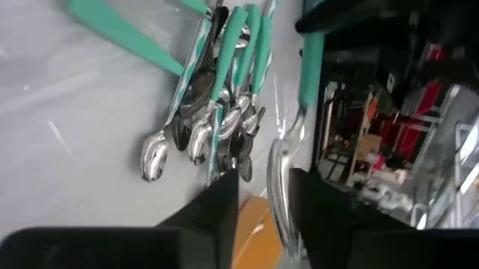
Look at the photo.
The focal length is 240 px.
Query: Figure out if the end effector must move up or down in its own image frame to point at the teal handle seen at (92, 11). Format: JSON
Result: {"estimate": "up"}
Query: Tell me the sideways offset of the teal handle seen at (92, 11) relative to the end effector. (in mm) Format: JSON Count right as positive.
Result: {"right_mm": -114}
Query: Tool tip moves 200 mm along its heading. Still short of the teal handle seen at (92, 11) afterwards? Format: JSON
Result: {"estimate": false}
